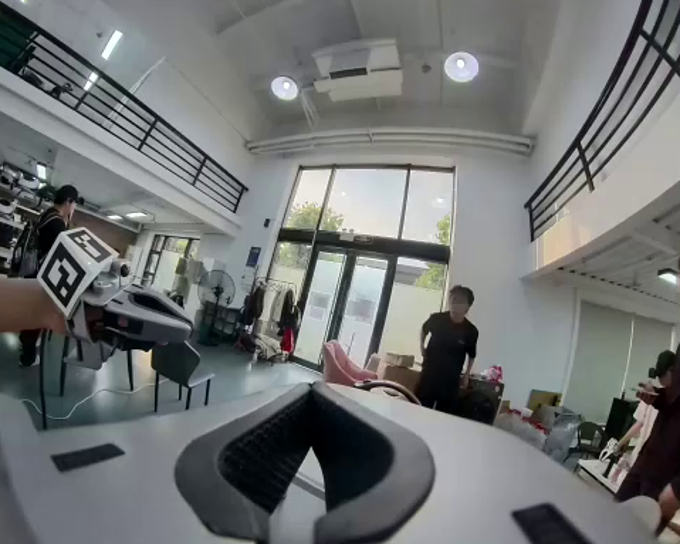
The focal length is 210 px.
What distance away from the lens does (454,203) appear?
11.938 feet

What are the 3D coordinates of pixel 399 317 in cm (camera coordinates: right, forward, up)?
(103.3, 363.7, -77.3)

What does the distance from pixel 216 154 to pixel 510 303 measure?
20.382 feet

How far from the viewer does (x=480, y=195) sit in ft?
11.366

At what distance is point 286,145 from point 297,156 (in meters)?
0.385

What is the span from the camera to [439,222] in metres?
3.833

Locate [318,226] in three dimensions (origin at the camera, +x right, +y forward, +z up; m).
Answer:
(-0.438, 4.475, 0.961)

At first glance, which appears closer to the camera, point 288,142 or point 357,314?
point 357,314

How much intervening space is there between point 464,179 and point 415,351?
10.494ft

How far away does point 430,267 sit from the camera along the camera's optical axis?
12.158ft

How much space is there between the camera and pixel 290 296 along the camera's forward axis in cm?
385.6

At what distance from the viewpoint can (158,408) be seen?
1.250m

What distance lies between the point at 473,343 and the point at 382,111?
4.908 meters

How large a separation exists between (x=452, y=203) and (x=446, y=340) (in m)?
2.910

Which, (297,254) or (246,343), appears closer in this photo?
(246,343)

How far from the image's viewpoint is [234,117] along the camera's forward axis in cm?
402.1

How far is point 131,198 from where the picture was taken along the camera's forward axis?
3462mm

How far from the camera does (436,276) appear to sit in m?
3.638

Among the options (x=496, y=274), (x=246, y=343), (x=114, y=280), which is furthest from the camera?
(x=246, y=343)

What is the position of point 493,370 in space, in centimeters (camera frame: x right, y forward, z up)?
(193.9, 229.1, -118.7)

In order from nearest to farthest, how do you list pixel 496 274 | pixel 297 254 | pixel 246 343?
pixel 496 274 < pixel 246 343 < pixel 297 254

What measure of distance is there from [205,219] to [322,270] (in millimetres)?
2708

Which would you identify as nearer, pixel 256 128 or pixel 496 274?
pixel 496 274
